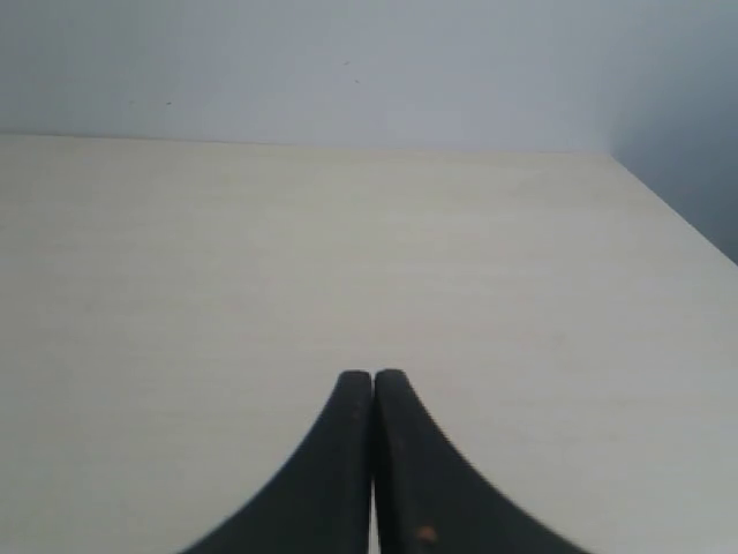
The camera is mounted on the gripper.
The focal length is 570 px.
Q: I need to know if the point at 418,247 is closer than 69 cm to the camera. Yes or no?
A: Yes
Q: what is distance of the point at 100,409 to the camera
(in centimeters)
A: 32.0 cm
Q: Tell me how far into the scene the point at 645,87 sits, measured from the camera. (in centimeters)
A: 68.4 cm
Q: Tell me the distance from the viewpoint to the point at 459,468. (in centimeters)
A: 8.0 cm
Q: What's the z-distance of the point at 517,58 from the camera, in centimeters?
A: 64.0 cm
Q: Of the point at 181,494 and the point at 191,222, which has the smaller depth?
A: The point at 181,494
